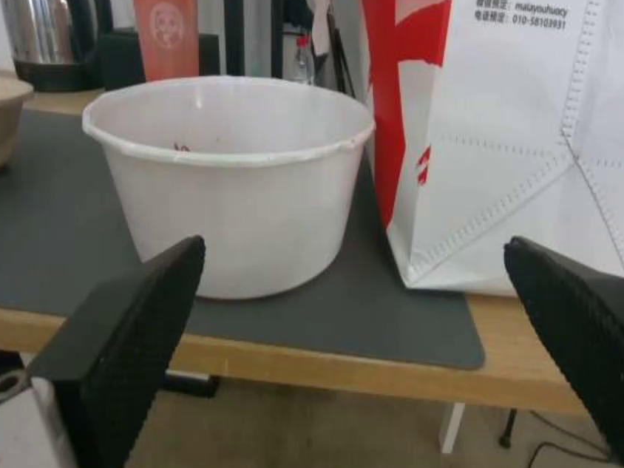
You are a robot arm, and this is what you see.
**The spot at pixel <432, 317> or the spot at pixel <454, 386>: which one is nearer the camera?**
The spot at pixel <454, 386>.

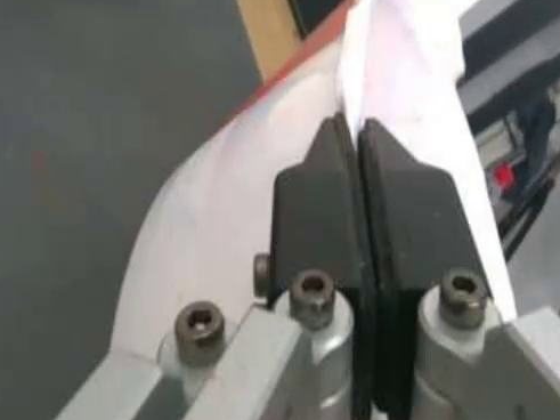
**The spot at pixel <15, 146> or the spot at pixel <294, 198>: which one is nearer the camera?**
The spot at pixel <294, 198>.

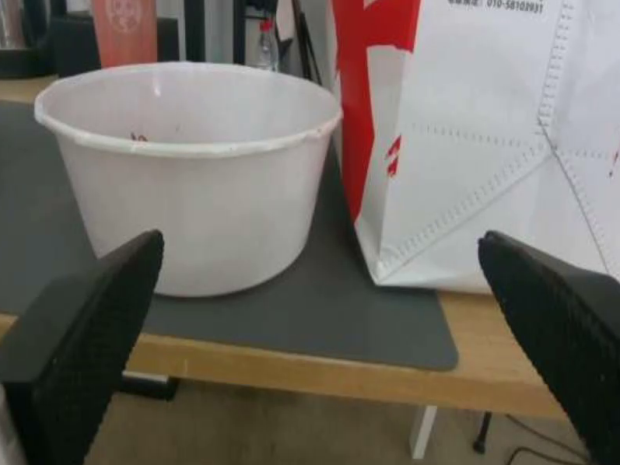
**The spot at pixel <156, 91> or the spot at pixel <317, 182>: which one is nearer the camera?**
The spot at pixel <317, 182>.

